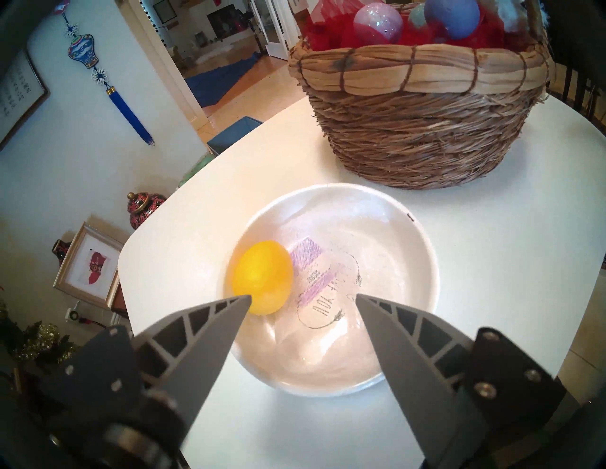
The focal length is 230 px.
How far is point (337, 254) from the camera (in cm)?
18.3
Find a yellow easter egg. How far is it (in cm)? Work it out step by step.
Pixel: (260, 282)
Edge pixels: (243, 252), (285, 302)
Size in the image = sqrt((285 - 243)^2 + (302 - 252)^2) = 65 px
Actual size ≈ 4.6 cm
Distance = focal length * actual size / size in the image = 230 * 4.6 / 65 = 16.3 cm
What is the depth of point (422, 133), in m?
0.152
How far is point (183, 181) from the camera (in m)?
1.239
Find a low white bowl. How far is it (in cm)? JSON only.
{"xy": [424, 262], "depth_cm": 13.4}
